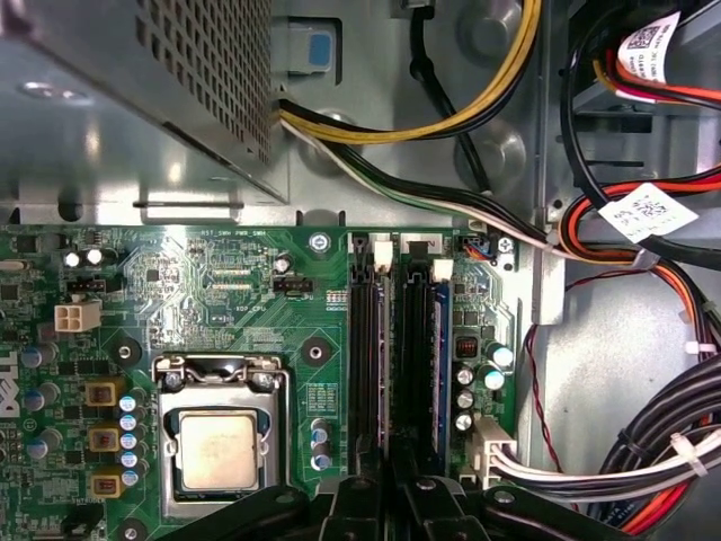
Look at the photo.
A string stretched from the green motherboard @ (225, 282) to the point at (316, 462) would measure eight centimetres.
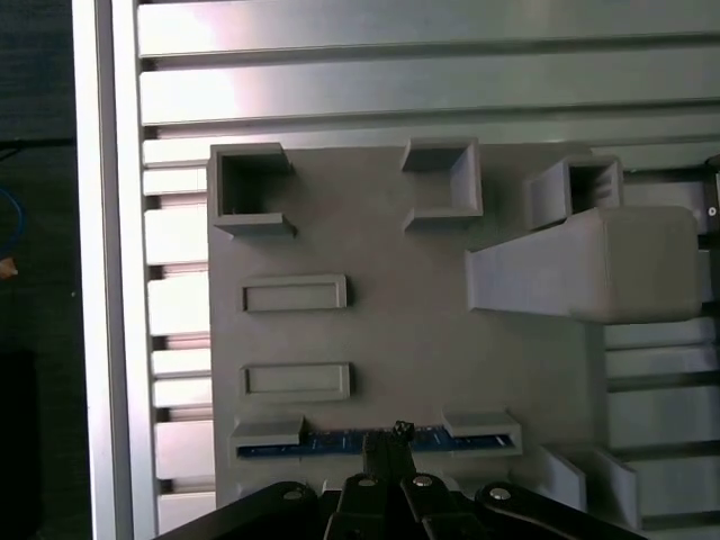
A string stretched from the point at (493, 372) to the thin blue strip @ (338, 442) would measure nine centimetres.
